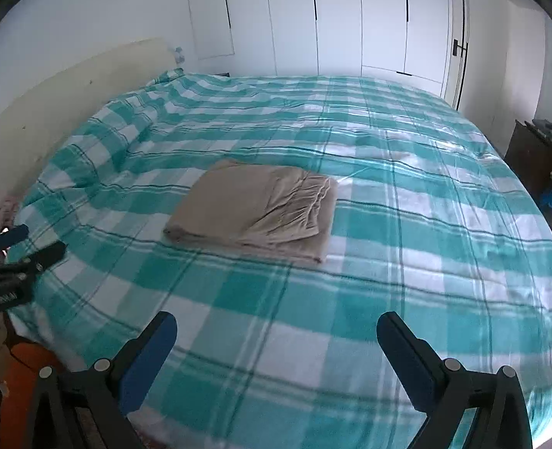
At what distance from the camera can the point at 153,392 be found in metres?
0.217

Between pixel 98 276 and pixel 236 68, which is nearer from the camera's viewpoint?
pixel 98 276

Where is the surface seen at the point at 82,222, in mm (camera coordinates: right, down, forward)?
(-558, -20, 518)

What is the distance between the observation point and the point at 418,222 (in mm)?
392

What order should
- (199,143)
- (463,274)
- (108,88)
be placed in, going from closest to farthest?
1. (463,274)
2. (199,143)
3. (108,88)

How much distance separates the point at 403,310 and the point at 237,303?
23.4 centimetres

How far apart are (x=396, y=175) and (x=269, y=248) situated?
346 mm

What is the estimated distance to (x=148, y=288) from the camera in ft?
1.136

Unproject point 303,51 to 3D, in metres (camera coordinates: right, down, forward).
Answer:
(0.237, -1.522, 1.673)

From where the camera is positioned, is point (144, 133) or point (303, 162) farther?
point (144, 133)

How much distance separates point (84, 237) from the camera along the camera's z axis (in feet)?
1.512

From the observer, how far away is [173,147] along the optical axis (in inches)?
27.99

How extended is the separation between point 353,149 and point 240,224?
372 mm

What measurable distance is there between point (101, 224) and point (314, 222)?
0.522m

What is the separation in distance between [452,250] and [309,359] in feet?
1.040

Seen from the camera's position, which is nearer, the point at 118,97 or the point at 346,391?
the point at 346,391

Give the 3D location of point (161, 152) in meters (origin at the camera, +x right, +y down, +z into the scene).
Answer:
(-0.378, -0.247, 0.703)

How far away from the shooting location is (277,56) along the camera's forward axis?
1.747 metres

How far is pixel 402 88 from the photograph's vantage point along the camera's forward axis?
1.103m

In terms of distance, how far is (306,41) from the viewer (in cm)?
159.2

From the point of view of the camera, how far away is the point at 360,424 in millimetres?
178

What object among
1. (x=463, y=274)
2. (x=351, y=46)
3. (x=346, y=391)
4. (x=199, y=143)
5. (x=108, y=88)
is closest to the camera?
(x=346, y=391)

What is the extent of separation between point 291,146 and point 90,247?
1.877 ft
